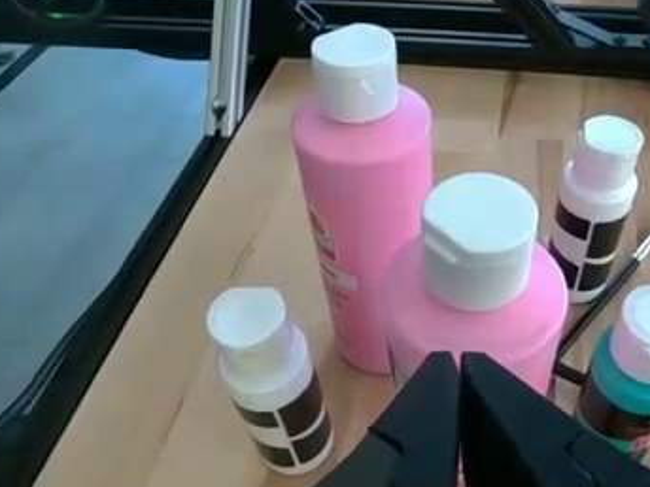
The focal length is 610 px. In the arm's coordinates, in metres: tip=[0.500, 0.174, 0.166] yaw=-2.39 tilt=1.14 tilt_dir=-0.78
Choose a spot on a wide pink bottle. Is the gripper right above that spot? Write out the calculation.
Wide pink bottle: at (475, 297)
Going straight down, the gripper lands: below the picture
Error right in the picture ≈ 0.004 m
Error up in the picture ≈ 0.036 m
Picture right, in the arm's axes = (cos(yaw), sin(yaw)) = (cos(-2.39), sin(-2.39)) = (-0.731, -0.683)
Picture up, in the arm's axes = (-sin(yaw), cos(yaw)) = (0.683, -0.731)
Move = error right * picture right + error up * picture up = 0.004 * (-0.731, -0.683) + 0.036 * (0.683, -0.731) = (0.022, -0.029) m
Target = tip + move = (0.500, 0.174) + (0.022, -0.029) = (0.522, 0.145) m
Distance to move = sqrt(0.022^2 + (-0.029)^2) = 0.036 m
Lined up (within 0.02 m)? 0.036 >= 0.02, so no
